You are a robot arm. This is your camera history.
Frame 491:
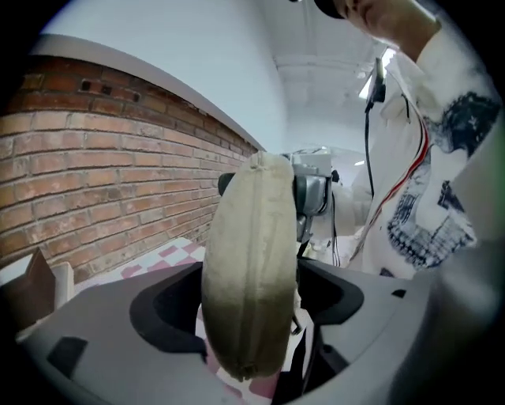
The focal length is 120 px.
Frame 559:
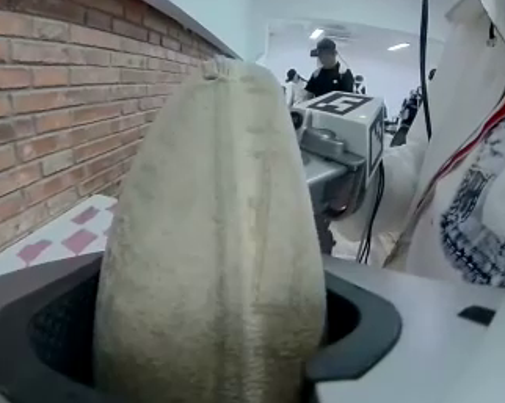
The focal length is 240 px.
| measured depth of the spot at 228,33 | 1.403 m |
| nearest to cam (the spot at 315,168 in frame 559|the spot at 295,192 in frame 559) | the spot at 295,192 in frame 559 |
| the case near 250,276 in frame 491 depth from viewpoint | 0.060 m |
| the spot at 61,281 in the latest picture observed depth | 0.069 m |
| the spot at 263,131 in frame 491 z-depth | 1.094 m |
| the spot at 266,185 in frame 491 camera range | 0.074 m |
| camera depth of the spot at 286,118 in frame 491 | 2.250 m |
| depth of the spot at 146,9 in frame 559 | 0.644 m |
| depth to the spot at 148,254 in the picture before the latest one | 0.393 m |
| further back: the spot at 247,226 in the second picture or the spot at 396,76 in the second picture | the spot at 396,76 in the second picture |
